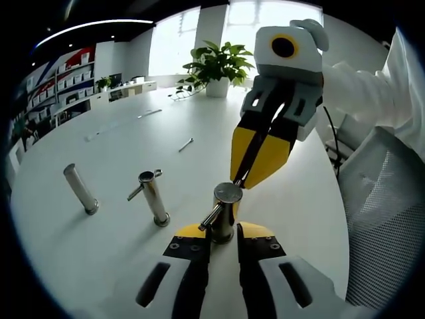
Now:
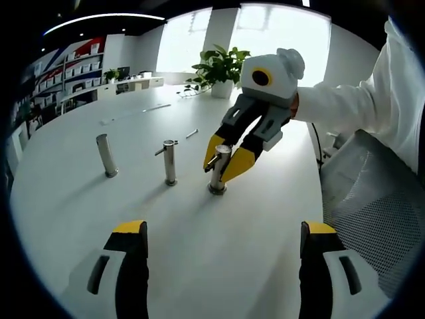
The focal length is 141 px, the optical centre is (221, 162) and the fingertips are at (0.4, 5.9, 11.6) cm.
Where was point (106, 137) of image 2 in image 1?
[74, 167]
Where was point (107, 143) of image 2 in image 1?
[77, 175]
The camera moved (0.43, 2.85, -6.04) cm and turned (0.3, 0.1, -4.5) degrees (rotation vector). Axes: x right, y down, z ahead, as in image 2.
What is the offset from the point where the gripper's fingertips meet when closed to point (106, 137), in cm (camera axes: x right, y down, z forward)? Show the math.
Match in image 1: (74, 167)
Lens distortion: too large to triangulate
Depth by eye ~ 14.6 cm
Right of the camera ~ -16.0 cm
Down from the camera ~ -3.5 cm
Offset = (right, down, depth) - fingertips = (-16.0, -3.5, 14.6) - (0.4, 5.9, 11.6) = (-16.4, -9.4, 3.0) cm
Between the fingers? no
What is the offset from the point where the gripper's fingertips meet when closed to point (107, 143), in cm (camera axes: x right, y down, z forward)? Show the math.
Match in image 1: (77, 175)
Lens distortion: too large to triangulate
Depth by eye ~ 15.0 cm
Right of the camera ~ -16.1 cm
Down from the camera ~ -2.6 cm
Offset = (right, down, depth) - fingertips = (-16.1, -2.6, 15.0) - (0.4, 5.9, 11.6) = (-16.5, -8.5, 3.4) cm
Between the fingers? no
